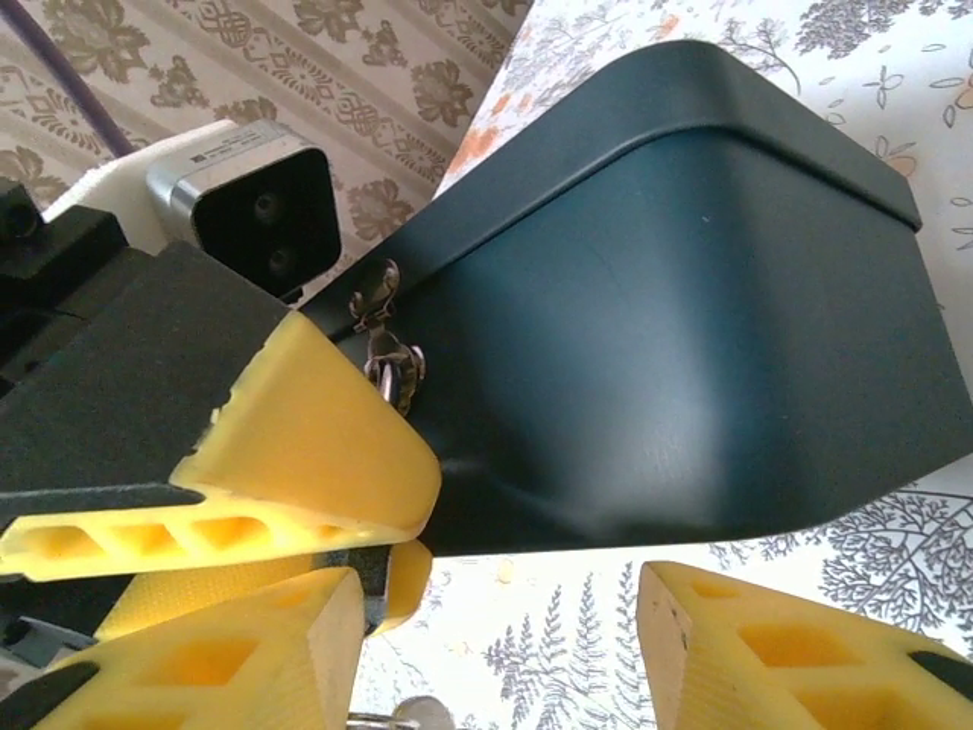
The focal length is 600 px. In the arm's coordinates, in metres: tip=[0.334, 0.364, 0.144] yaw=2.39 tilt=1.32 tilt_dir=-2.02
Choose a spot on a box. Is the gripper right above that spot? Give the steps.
Box: pixel (683, 303)
Going straight down, the gripper lands at: (861, 704)
Offset right in the picture ≈ 0.045 m, after correcting for the viewing angle (in raw pixels, the point is left of the landing spot)
Offset up in the picture ≈ 0.025 m
Picture right, in the arm's axes = (cos(yaw), sin(yaw)) = (cos(2.39), sin(2.39)) = (-0.731, 0.683)
Picture up, in the arm's axes = (-sin(yaw), cos(yaw)) = (-0.683, -0.731)
Move = offset right × picture right + offset up × picture up = 0.045 × (-0.731, 0.683) + 0.025 × (-0.683, -0.731) = (-0.050, 0.012) m
New position = tip + move = (0.334, 0.364) + (-0.050, 0.012) = (0.284, 0.376) m
Length of the move = √((-0.050)² + 0.012²) = 0.051 m
Lined up (within 0.02 m)? 0.051 ≥ 0.02, so no
